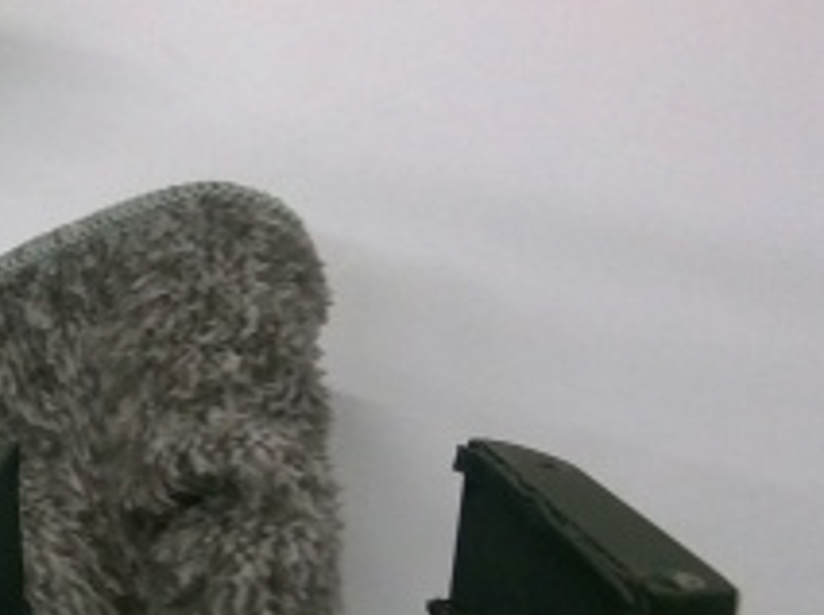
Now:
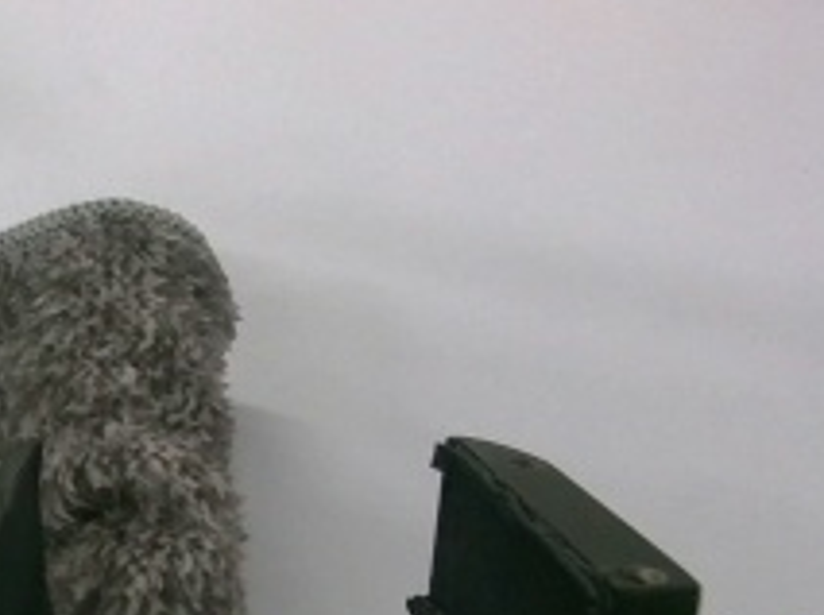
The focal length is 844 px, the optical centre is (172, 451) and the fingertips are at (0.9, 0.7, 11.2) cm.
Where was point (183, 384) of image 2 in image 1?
[284, 372]
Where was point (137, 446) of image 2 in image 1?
[241, 434]
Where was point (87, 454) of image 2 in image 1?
[191, 440]
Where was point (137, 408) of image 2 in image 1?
[239, 394]
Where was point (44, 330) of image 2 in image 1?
[144, 314]
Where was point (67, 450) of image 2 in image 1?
[171, 435]
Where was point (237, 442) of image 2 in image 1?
[335, 431]
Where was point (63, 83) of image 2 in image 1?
[169, 65]
